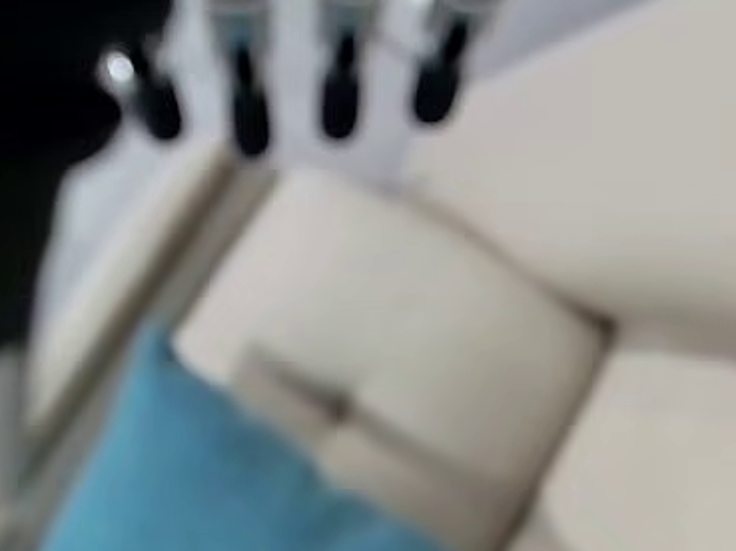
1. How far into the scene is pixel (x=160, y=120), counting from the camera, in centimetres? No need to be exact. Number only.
16
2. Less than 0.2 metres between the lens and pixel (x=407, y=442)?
No.
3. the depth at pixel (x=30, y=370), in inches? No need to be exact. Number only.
6
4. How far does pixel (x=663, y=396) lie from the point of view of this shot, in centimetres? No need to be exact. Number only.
51
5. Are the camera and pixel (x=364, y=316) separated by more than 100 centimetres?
No.
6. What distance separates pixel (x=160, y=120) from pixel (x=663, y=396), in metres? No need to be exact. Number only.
0.46
